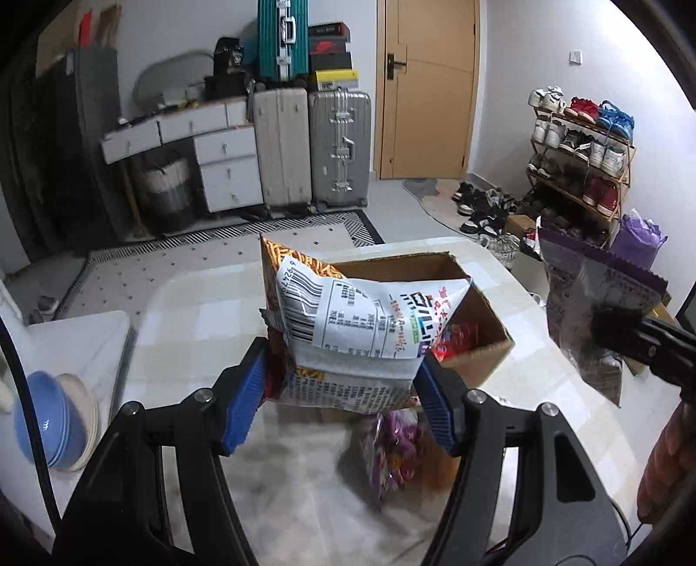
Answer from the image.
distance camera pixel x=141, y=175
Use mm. Roughly 1344 mm from the viewpoint.
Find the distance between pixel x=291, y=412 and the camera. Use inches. It's 11 in away.
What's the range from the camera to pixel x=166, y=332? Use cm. It's roughly 37 cm from the lens.
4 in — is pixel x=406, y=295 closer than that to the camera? Yep
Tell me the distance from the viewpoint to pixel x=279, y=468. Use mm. 227 mm from the camera.
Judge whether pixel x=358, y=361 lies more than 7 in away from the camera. Nope
